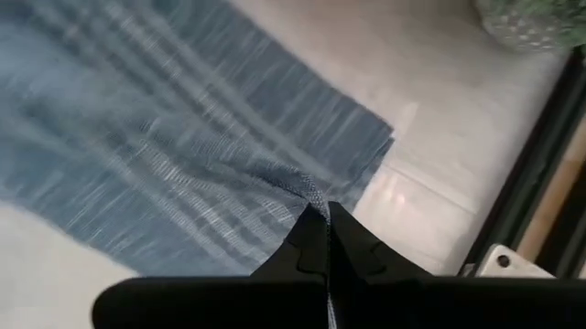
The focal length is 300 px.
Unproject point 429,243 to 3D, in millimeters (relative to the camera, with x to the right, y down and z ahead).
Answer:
(110, 63, 240)

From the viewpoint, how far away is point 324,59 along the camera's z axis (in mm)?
239

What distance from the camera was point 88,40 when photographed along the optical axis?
212 mm

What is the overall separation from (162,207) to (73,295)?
89mm

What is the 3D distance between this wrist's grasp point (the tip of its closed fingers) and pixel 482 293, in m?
0.076

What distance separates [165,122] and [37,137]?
0.088 metres

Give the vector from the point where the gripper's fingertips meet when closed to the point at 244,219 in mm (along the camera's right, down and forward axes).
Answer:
(-48, 21, 112)

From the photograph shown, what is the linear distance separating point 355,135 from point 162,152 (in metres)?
0.147

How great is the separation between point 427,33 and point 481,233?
17.3cm

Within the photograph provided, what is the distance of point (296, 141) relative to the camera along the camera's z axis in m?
0.229

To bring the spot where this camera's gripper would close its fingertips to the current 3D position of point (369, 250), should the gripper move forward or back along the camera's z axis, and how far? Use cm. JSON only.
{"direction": "back", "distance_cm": 4.1}

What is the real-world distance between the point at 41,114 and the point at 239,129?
13.7 cm

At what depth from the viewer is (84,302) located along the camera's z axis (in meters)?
0.210

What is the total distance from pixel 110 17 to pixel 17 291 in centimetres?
20.6

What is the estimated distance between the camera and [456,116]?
0.247 m

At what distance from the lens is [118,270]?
0.214 meters

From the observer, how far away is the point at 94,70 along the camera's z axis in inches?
8.48

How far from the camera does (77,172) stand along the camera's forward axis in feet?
0.693

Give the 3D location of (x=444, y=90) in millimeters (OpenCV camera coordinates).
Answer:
(126, -64, 248)

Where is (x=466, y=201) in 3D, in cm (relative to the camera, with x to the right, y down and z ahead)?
(14.3, 2.9, 24.4)

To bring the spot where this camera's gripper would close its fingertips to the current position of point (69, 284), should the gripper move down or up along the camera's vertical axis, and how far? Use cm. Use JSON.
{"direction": "down", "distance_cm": 6.7}

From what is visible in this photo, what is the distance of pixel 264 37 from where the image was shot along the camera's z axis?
23.1cm
